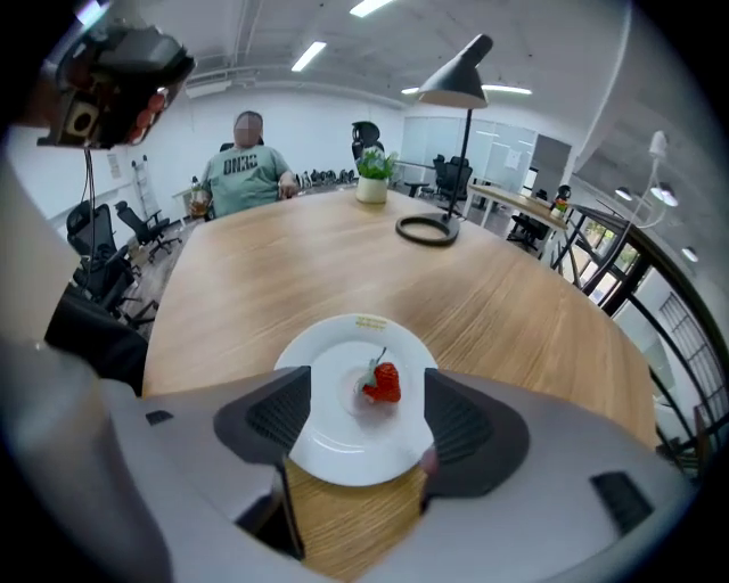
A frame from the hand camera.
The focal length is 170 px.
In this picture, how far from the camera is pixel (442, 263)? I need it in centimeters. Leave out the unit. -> 29.7
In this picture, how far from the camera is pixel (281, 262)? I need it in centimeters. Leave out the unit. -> 27.7
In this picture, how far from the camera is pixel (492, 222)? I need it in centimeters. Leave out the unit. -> 294.5
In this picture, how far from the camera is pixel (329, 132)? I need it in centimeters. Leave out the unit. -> 397.3
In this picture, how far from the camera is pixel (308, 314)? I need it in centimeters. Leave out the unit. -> 19.9
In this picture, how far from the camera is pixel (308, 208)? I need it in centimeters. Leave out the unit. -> 49.5
